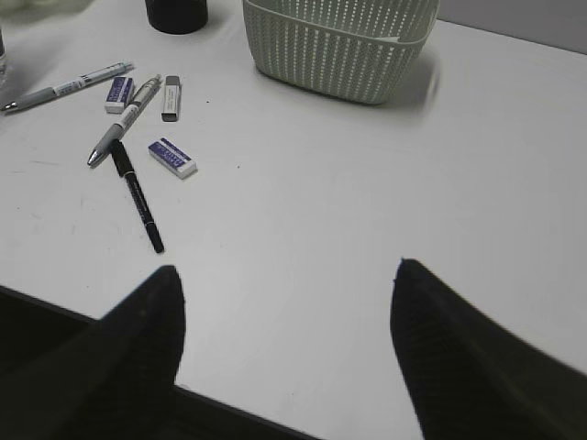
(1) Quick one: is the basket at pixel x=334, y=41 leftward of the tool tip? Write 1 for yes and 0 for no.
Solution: 0
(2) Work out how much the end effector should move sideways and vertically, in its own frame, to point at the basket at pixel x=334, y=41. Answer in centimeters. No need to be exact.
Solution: 5 centimeters right / 3 centimeters up
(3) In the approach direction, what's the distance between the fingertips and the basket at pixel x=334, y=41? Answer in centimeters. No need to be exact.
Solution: 38 centimeters
